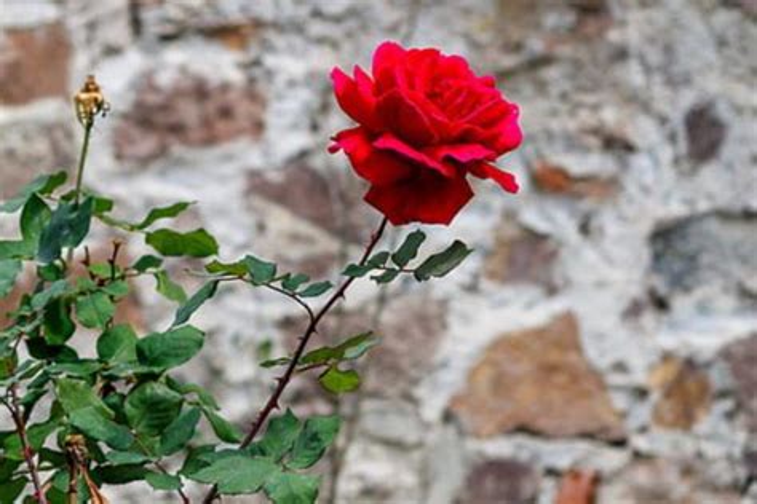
Depth reading at the red rose?
1019 mm
what's the real distance the spot at pixel x=87, y=310 to the dried flower bud at x=90, y=102
109 mm
The red rose at x=424, y=131 and the spot at pixel x=417, y=157: distance?
17 mm
Let me know whether the dried flower bud at x=90, y=102 is farther from the camera than 2000 mm. True or false?
False
distance from camera to the outer rose petal at x=420, y=198?
1033 mm
Depth reading at the green stem at x=82, y=171?
1186 mm
Could you tell me how far apart the outer rose petal at x=420, y=198 and the green leaf at x=237, y=474 really are?
160 mm
